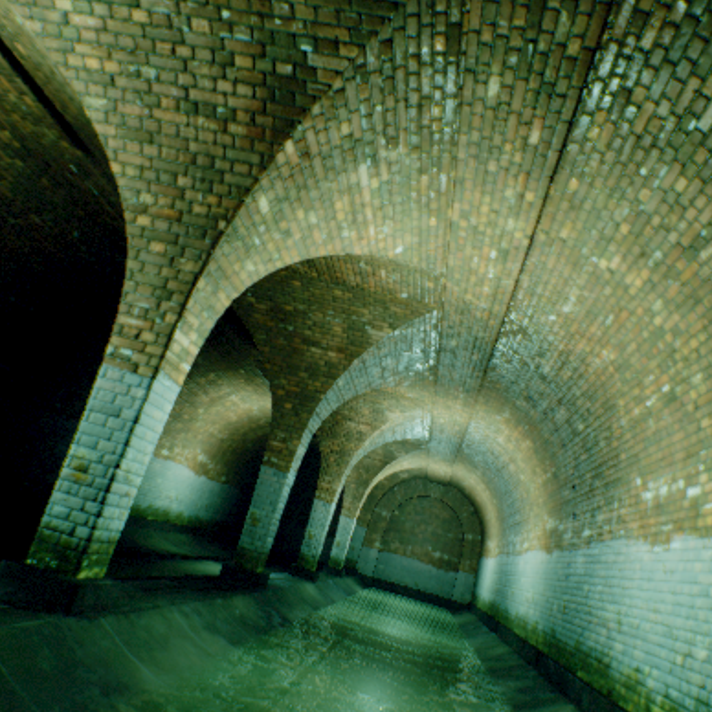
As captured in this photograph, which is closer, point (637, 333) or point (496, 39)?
point (496, 39)

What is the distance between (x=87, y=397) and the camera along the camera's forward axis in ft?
39.9

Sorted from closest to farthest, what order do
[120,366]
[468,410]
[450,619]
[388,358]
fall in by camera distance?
1. [120,366]
2. [388,358]
3. [468,410]
4. [450,619]

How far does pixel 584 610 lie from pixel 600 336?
142 inches

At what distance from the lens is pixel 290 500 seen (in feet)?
79.7

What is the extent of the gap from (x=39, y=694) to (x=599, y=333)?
591 cm

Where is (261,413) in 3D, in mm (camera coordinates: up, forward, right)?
(-1906, 19011, -3007)

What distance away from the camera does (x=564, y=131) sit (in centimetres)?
440

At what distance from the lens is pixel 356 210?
18.9 ft

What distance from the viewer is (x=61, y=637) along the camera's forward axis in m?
3.75

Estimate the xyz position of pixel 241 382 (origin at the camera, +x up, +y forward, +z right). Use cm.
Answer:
(-75, 1595, -306)

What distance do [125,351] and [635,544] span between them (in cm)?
541

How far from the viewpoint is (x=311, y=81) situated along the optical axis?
4.34 meters

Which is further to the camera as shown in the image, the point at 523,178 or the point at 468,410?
the point at 468,410

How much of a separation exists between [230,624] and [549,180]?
5.59 m

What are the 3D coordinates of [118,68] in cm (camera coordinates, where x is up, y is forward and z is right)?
(219, 471, -181)

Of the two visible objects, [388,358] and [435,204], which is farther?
[388,358]

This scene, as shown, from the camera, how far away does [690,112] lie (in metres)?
3.77

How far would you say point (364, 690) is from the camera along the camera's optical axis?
6.38 m

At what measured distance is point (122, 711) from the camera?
3.47 m

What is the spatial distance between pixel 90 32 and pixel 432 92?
2597 mm

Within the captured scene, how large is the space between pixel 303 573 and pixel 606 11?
41.2 ft

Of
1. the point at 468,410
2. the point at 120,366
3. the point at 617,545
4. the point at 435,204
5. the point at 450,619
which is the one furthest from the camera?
the point at 450,619
